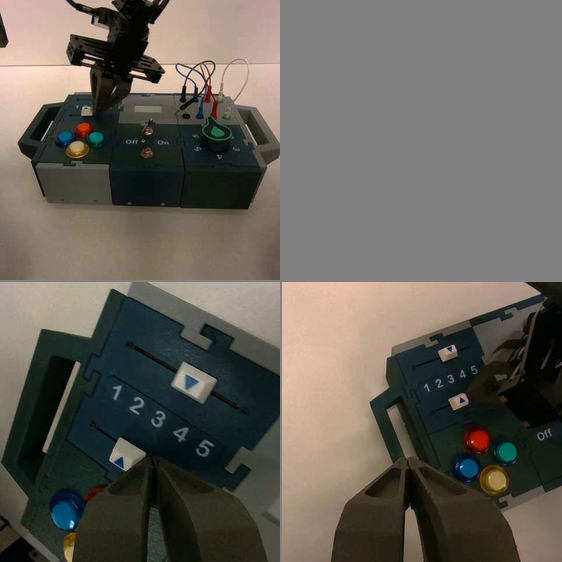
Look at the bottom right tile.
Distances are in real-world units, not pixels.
The vector from the spot at pixel (512, 548) to the spot at pixel (401, 501) has a length of 35 mm.
The vector from the spot at pixel (547, 339) to the knob @ (458, 401) has a length of 117 mm.
The vector from the spot at pixel (559, 541) to the spot at pixel (397, 480) has a length of 382 mm.
The vector from the spot at pixel (358, 533) to the spot at pixel (466, 352) has a length of 274 mm.
Out of the knob @ (458, 401) and the spot at pixel (358, 533), the one further from the camera is the knob @ (458, 401).
The z-distance from the camera to the spot at pixel (466, 352) is 308 mm.
The distance from the camera to the spot at pixel (559, 541) is 389 mm.
Of the spot at pixel (401, 501) and the spot at pixel (547, 339), the camera is farther from the spot at pixel (547, 339).
